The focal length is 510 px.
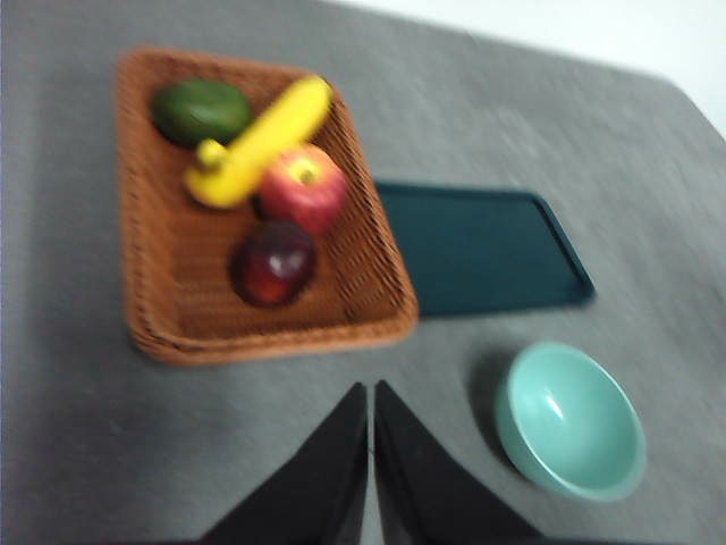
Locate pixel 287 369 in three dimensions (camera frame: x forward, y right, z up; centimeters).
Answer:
(38.6, -6.3, -7.2)

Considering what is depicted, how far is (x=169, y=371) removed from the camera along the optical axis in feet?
1.159

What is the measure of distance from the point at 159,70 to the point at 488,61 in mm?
543

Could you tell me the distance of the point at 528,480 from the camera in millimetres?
411

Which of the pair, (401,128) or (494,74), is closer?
(401,128)

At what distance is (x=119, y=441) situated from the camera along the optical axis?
0.318 metres

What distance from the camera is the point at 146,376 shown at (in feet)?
1.136

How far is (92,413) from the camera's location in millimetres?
321

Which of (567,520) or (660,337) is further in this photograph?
(660,337)

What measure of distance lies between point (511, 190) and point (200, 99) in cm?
37.5

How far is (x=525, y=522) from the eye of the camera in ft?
0.226

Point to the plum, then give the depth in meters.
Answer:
(273, 261), 0.352 meters

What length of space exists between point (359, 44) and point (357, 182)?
33.6 cm

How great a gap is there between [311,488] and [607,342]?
528 mm

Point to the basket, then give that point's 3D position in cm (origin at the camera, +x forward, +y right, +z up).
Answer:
(160, 308), at (33.1, -13.5, -2.2)

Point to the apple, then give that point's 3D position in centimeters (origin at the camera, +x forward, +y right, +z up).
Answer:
(303, 187), at (39.6, -5.3, 6.6)

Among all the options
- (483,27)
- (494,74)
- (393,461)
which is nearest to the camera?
(393,461)

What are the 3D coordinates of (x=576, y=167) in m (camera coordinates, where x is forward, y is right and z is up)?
(0.725, 0.287, 0.148)

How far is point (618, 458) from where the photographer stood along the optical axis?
404 millimetres

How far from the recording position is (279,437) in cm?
35.6
